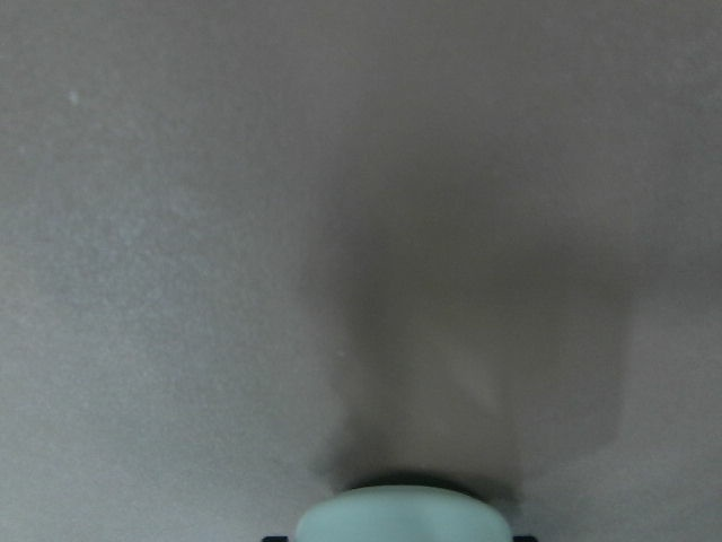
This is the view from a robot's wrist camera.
For this photo, is pixel [451, 234] or pixel [323, 521] closer to the camera? Answer: Pixel [451, 234] sits closer.
What distance is there between pixel [60, 255] and pixel [349, 408]? Answer: Roughly 2.7 inches.
How far is pixel [451, 234] from pixel [448, 206]? Answer: My estimate is 0.2 inches.
How long would a straight line from pixel [323, 521] to pixel [459, 143] be? Answer: 4.3 inches
Need to know the nearer one: pixel [592, 145] or pixel [349, 408]. Answer: Pixel [592, 145] is nearer.
Depth of pixel [448, 206] from the viewer? Answer: Looks like 3.2 inches.
For this image, determine the depth of pixel [60, 255]. Answer: Roughly 3.9 inches.
